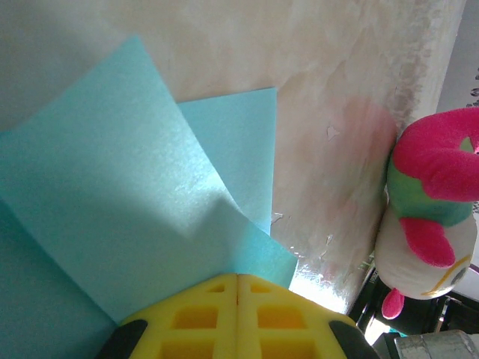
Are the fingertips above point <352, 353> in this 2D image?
Yes.
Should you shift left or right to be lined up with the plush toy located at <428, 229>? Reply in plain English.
With the gripper as reference, the plush toy located at <428, 229> sits to the right.
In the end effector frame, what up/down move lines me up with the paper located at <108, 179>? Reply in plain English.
Aligning the fingers with the paper located at <108, 179>, as seen in the wrist camera, takes a vertical move of 4.9 cm up.
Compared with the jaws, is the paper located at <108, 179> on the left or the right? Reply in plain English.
Relative to the gripper, the paper located at <108, 179> is on the left.
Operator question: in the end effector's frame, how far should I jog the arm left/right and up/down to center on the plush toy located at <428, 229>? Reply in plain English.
The sideways and vertical offset from the gripper's axis to the plush toy located at <428, 229> is 16.2 cm right and 7.3 cm down.
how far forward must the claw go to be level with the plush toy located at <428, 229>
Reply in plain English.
Only counting the approach direction, the plush toy located at <428, 229> is forward of the fingertip plane by 13.6 cm.
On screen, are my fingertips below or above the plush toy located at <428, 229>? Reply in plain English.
In the shot, the fingertips are below the plush toy located at <428, 229>.
